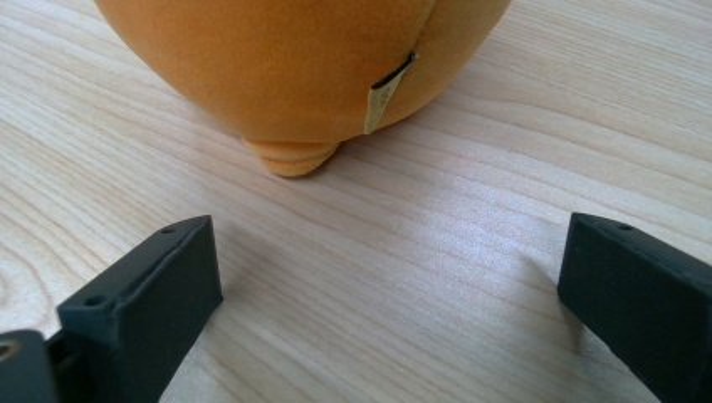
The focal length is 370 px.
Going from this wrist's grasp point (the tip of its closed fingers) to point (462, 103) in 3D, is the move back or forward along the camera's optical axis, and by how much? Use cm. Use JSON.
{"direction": "forward", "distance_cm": 1.9}

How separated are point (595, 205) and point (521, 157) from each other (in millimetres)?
27

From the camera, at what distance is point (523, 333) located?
9.7 cm

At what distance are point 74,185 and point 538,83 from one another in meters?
0.165

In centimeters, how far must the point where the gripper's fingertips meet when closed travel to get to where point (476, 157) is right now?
4.0

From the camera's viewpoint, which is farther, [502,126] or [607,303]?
[502,126]

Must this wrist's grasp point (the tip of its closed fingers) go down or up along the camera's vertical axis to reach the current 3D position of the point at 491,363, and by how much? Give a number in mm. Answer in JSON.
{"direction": "down", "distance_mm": 33}

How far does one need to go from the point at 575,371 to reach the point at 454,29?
88mm

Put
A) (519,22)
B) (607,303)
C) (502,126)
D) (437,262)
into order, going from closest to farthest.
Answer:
(607,303)
(437,262)
(502,126)
(519,22)

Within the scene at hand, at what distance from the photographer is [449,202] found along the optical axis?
0.373 feet

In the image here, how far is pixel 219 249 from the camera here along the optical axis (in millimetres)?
108

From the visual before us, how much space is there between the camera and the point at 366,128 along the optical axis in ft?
0.295

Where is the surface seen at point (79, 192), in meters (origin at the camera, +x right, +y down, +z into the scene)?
(-0.089, -0.003, 0.116)

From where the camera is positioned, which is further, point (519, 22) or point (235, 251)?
point (519, 22)

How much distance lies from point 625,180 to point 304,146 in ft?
0.337

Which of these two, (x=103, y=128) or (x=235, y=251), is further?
(x=103, y=128)

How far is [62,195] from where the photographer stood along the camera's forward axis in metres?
0.116

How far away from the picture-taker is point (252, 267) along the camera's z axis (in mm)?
105

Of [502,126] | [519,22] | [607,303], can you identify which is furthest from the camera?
[519,22]

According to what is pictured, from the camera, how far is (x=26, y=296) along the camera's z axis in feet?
0.334

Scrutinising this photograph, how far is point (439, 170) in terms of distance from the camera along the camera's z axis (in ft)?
0.390

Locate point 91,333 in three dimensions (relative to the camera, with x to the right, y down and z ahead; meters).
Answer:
(-0.038, 0.019, 0.052)

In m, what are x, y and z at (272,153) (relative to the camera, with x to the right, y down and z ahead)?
(-0.023, -0.014, 0.105)

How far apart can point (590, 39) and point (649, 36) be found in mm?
24

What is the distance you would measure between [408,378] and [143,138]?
115 mm

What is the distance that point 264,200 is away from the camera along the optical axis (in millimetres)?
115

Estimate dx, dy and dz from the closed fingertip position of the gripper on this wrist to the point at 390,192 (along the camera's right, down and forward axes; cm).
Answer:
(0.2, -1.1, 0.3)
